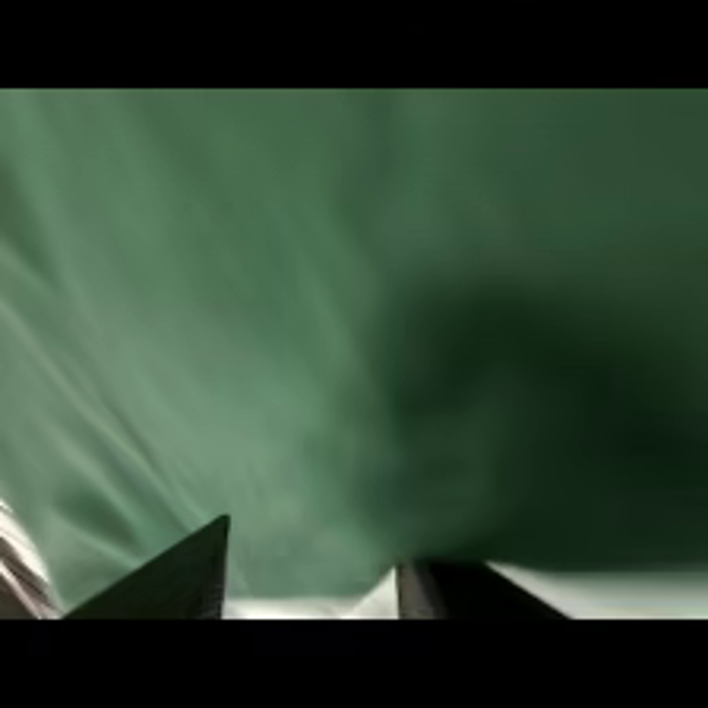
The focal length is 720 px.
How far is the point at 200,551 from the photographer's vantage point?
0.550 ft

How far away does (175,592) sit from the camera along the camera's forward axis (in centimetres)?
14.3

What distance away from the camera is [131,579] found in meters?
0.146

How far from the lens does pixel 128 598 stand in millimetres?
138
